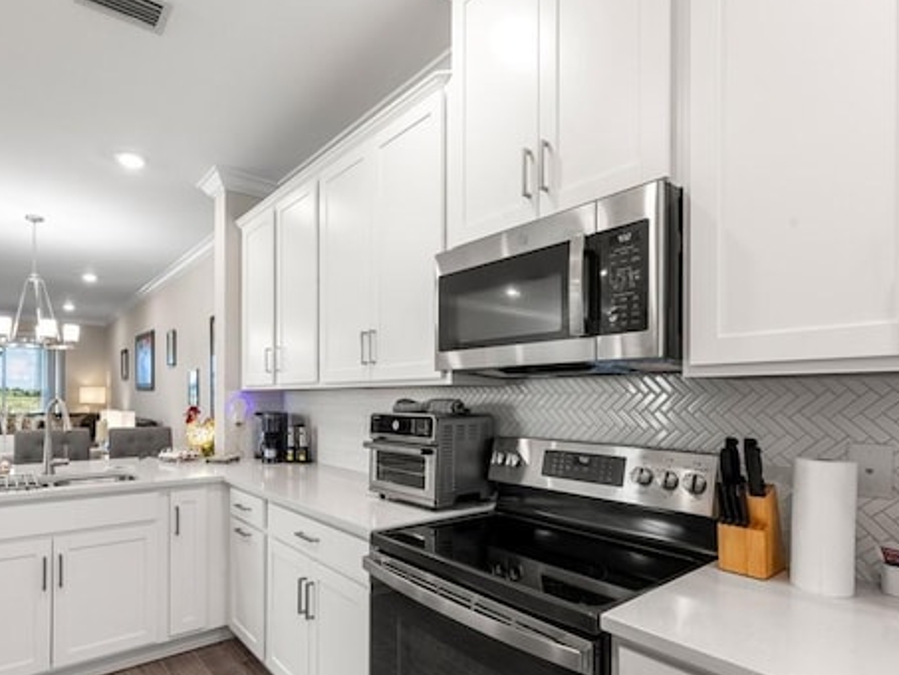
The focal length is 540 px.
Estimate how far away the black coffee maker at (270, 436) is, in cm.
327.1
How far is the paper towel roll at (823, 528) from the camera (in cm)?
106.9
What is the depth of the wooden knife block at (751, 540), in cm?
117.6
